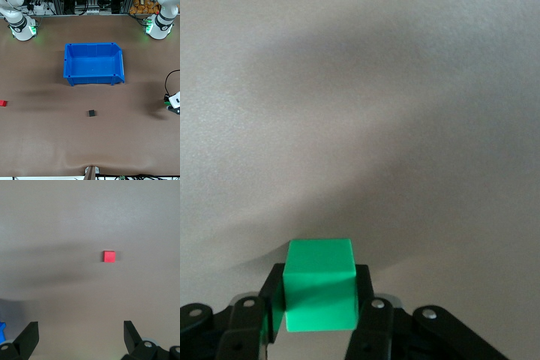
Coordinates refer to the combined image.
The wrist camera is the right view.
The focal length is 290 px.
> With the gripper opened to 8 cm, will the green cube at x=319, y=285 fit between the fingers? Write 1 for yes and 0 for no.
1
